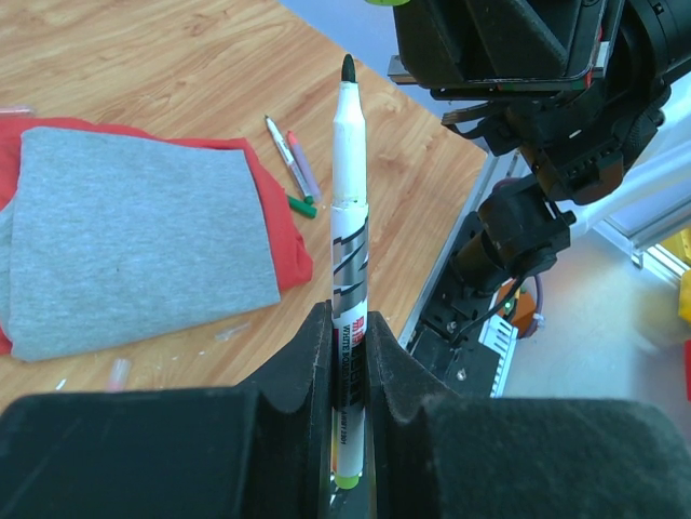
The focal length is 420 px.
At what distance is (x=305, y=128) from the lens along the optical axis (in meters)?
0.54

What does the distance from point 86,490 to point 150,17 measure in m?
0.64

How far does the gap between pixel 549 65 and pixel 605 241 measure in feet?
2.15

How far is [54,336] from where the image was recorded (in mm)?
297

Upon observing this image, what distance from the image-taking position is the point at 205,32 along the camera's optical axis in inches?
21.73

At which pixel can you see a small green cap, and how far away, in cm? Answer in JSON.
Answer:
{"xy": [303, 207], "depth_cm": 46.0}

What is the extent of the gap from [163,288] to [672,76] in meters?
0.36

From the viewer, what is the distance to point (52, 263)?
309 millimetres

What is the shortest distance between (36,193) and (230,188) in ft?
0.50

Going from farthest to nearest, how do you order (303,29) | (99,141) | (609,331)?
1. (303,29)
2. (609,331)
3. (99,141)

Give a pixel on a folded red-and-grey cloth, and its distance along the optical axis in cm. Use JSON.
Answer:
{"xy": [131, 239], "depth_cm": 33.9}

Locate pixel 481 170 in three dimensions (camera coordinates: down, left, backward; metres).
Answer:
(-0.142, -0.196, -0.641)

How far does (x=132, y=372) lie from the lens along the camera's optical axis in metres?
0.33

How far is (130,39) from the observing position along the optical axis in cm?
49.5

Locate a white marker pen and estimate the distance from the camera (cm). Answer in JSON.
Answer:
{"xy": [348, 207], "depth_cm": 10.5}

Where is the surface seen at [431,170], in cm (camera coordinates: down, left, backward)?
(-13.1, -11.1, -59.4)

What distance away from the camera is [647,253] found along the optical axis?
0.71 meters

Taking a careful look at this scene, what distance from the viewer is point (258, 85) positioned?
0.54 m

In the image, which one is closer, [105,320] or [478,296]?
[105,320]

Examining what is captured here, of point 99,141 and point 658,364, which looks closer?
point 99,141
